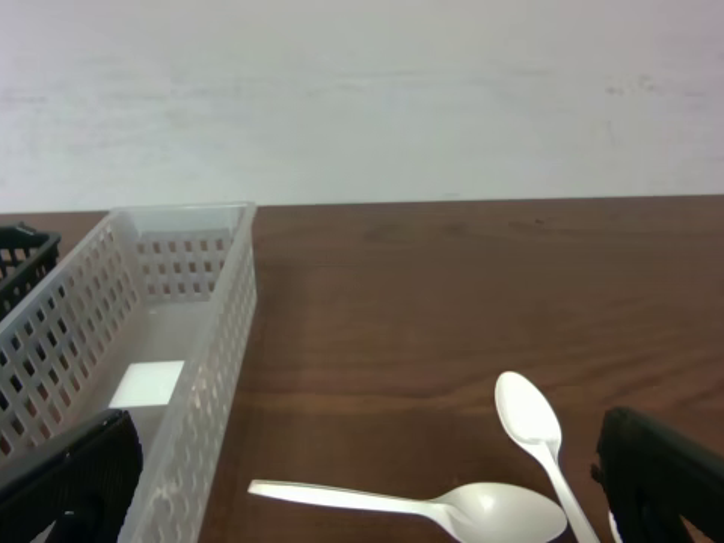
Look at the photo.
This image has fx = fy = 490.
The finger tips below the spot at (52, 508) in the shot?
no
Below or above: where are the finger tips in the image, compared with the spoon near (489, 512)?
above
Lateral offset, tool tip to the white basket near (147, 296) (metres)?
left 0.19 m
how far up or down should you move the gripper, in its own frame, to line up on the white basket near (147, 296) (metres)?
down 0.13 m
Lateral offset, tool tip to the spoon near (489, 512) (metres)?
right 0.07 m
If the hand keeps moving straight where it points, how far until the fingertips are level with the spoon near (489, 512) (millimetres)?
roughly 108 mm
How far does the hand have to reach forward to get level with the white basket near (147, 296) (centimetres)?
roughly 31 cm
